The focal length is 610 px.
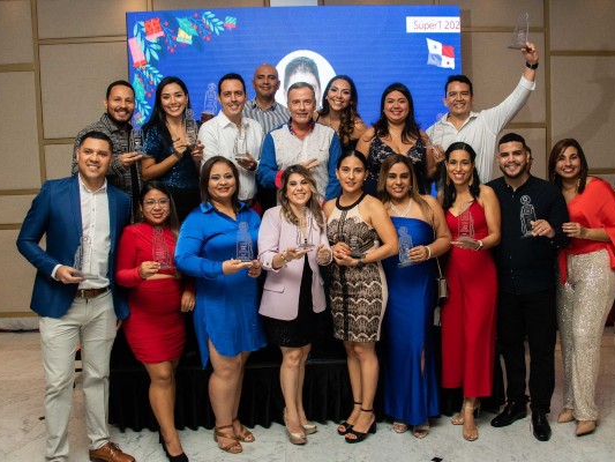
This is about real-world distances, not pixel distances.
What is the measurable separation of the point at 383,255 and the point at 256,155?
3.93 ft

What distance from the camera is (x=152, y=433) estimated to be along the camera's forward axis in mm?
3504

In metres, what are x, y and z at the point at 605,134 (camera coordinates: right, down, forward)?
(2.86, -0.93, 5.80)

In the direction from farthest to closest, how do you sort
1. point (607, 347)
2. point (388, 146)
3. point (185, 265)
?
point (607, 347) > point (388, 146) > point (185, 265)

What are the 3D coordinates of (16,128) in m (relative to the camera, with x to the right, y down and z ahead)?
(-2.78, -0.98, 5.91)

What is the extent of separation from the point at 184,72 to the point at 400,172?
291cm

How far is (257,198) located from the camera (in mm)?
3943

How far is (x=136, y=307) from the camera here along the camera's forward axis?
3.10 metres

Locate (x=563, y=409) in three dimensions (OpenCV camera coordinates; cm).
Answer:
(148, 103, 349)

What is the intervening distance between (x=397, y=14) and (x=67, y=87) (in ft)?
10.3

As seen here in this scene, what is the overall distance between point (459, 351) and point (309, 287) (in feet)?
3.02

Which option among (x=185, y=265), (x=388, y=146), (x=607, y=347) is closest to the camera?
(x=185, y=265)

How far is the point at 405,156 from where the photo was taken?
328 cm

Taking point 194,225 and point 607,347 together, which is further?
point 607,347

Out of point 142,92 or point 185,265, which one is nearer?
point 185,265

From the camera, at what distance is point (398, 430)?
3361 mm

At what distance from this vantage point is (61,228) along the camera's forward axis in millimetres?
2865

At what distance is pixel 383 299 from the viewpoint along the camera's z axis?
315 cm

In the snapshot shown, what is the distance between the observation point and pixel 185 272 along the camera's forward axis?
296 cm

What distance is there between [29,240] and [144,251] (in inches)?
20.5

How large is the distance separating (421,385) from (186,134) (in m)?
1.97

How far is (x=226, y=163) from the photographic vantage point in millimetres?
3103

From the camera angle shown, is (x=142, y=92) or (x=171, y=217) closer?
(x=171, y=217)
